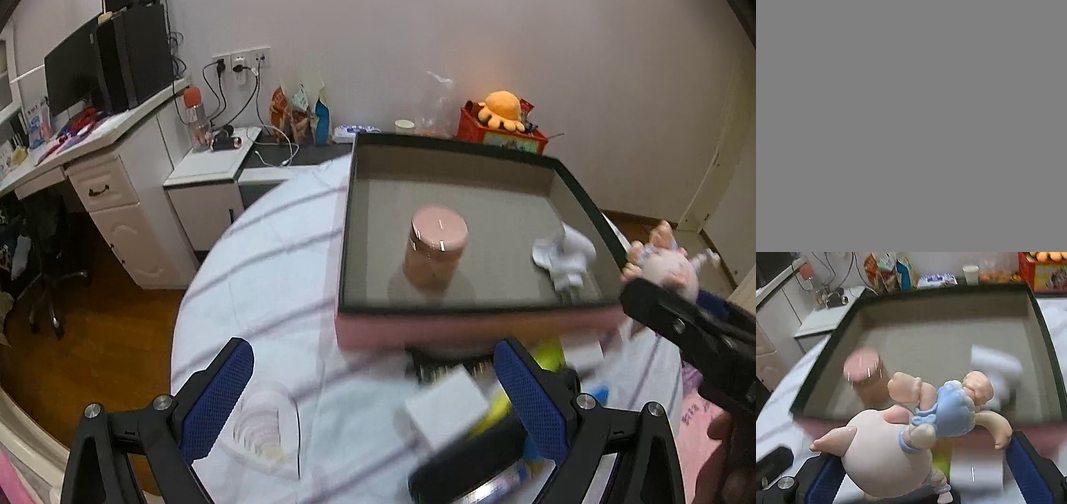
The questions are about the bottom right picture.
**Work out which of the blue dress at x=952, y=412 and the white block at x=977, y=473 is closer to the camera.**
blue dress

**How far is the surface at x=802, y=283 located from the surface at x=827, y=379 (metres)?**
1.056

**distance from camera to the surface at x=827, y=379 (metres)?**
0.311

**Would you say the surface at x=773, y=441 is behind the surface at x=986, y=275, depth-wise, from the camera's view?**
no

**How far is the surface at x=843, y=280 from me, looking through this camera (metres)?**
1.248

